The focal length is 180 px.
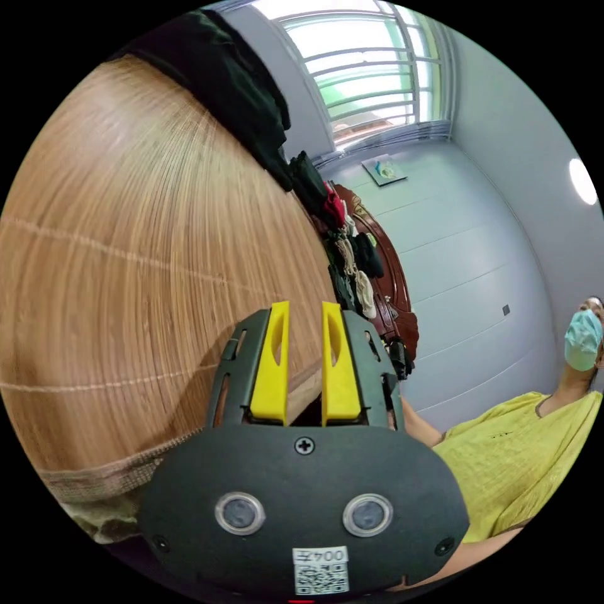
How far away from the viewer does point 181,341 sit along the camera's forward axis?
12.8cm

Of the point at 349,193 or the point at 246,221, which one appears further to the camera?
the point at 349,193

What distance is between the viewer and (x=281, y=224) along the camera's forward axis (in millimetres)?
527

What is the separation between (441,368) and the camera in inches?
70.59

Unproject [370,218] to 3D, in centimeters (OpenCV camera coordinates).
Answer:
(95.5, -126.4, 224.3)

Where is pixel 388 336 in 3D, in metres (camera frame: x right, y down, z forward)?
(0.937, 0.318, 1.823)

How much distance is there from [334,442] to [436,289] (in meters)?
2.531

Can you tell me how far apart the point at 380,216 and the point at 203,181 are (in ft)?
8.702

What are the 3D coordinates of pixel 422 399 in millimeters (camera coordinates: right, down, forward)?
(1557, 1192, 1843)

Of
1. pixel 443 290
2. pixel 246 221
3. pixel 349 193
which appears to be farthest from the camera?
pixel 349 193

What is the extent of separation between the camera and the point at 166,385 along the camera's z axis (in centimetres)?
10.1

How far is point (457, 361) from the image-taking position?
1706 mm

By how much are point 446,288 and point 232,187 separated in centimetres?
251.2

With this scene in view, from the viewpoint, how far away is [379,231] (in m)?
2.166

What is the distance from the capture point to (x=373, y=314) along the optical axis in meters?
1.553

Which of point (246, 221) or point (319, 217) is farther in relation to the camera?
point (319, 217)

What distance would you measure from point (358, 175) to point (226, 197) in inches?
123.18

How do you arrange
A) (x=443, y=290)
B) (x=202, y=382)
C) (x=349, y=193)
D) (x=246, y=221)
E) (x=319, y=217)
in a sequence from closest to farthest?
1. (x=202, y=382)
2. (x=246, y=221)
3. (x=319, y=217)
4. (x=443, y=290)
5. (x=349, y=193)

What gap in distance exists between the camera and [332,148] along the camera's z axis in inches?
84.77

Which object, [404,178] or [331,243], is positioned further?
[404,178]

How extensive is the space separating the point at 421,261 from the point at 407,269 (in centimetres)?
23.1

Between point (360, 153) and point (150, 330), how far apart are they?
3576 millimetres

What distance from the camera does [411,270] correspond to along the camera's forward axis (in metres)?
2.049
